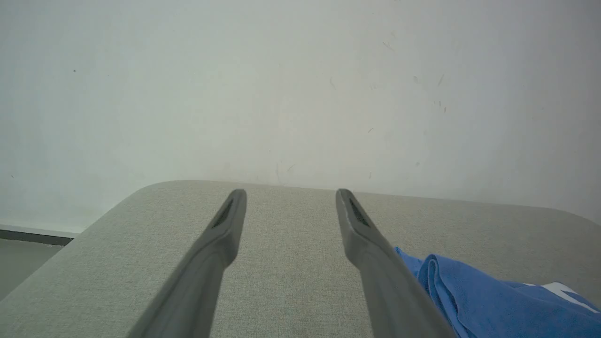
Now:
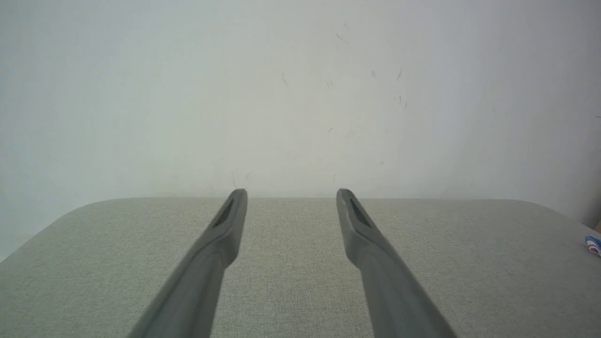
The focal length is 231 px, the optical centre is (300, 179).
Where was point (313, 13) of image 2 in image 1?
[363, 23]
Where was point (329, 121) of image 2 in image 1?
[370, 122]
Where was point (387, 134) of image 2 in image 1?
[424, 137]
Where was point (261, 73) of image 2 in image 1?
[312, 76]
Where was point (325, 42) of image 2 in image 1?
[372, 49]
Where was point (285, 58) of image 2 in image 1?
[334, 63]
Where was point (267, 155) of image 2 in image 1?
[310, 150]
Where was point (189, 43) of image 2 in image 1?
[252, 48]
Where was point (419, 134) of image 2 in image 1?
[457, 138]
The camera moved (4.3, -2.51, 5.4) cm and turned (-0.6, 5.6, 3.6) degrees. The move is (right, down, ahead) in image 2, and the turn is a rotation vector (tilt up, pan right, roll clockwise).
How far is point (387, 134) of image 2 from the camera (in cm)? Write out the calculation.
Same point in image 1: (424, 137)
Lens distortion: small
Without the rotation = (424, 137) rotated by (0.6, -5.6, -3.6) degrees = (394, 130)
Shift in x = 394 - 387 = 7 px, too small to triangulate
Depth ≈ 59.3 cm
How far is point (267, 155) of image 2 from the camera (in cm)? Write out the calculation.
Same point in image 1: (310, 150)
Lens distortion: small
Without the rotation = (310, 150) rotated by (0.6, -5.6, -3.6) degrees = (285, 148)
Shift in x = 285 - 267 = 18 px
Pixels from centre = 285 - 300 = -15 px
Depth = (focal length * move right - pixels from centre * move ahead) / shift = (231 * 4.3 - (-15) * 5.4) / 18 = (993.3 - (-81)) / 18 = 1074.3 / 18 = 59.7 cm
